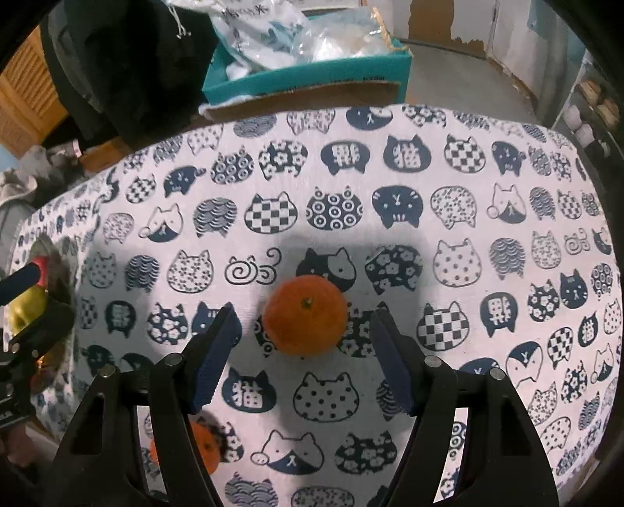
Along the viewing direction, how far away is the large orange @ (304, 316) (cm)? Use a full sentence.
The large orange @ (304, 316) lies at roughly 11.4 centimetres from the camera.
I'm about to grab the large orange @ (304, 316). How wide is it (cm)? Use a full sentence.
The real-world width of the large orange @ (304, 316) is close to 4.5 centimetres.
